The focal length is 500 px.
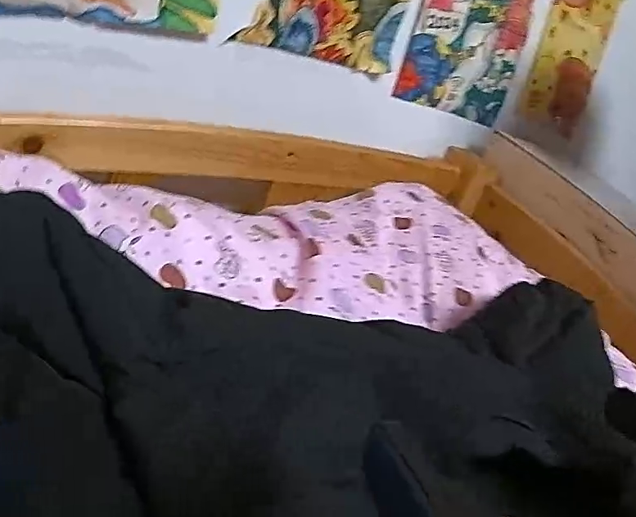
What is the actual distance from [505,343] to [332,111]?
422 millimetres

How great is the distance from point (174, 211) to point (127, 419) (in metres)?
0.18

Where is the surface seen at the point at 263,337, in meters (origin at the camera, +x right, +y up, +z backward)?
(-0.023, -0.033, -0.212)

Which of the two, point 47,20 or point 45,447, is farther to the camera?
point 47,20

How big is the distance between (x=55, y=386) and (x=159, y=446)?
44 millimetres

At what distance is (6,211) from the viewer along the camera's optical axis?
0.616ft

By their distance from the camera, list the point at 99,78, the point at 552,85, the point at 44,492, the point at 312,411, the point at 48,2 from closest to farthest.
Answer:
the point at 44,492
the point at 312,411
the point at 48,2
the point at 99,78
the point at 552,85

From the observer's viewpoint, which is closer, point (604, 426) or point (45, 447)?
point (45, 447)

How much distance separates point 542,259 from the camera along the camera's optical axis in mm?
687

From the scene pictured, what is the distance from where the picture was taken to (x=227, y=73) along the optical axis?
1.791 feet

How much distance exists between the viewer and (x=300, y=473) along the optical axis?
0.521 ft

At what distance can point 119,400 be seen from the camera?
0.17m

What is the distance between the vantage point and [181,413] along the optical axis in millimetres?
173

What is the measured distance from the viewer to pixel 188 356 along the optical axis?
19.5cm

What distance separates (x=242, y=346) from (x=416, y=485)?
124 millimetres

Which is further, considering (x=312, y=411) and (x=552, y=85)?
(x=552, y=85)

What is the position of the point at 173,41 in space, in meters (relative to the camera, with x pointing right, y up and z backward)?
(-0.142, 0.234, -0.490)

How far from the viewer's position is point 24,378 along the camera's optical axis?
0.15m

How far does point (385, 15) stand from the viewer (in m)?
0.61

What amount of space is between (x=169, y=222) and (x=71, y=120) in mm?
215

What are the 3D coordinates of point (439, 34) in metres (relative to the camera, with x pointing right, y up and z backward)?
(0.193, 0.318, -0.670)

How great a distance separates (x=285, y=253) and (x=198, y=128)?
8.66 inches

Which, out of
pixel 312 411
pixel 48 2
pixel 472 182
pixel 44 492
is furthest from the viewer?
pixel 472 182
